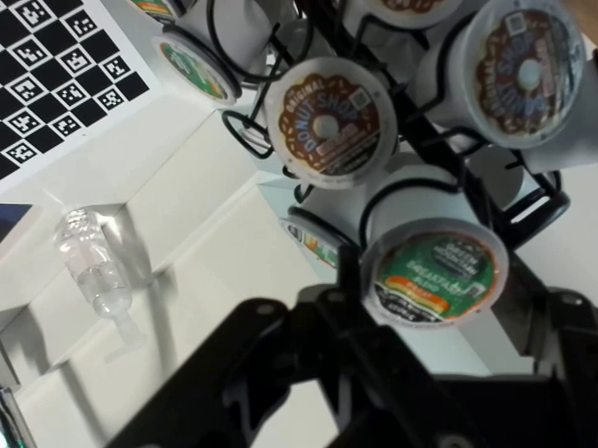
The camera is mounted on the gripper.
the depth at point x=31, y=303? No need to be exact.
70 centimetres.
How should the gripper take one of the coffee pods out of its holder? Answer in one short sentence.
Grip the pod gently by its sides or rim and ease it out of its wire ring without puncturing the lid.
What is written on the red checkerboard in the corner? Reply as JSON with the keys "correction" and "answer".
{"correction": "The checkerboard is black and white, not red.", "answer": "Its white squares hold small black marker patterns."}
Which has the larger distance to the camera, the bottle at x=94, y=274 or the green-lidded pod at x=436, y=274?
The bottle.
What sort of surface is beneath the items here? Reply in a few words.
A plain white surface
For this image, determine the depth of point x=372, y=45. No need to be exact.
21 centimetres.
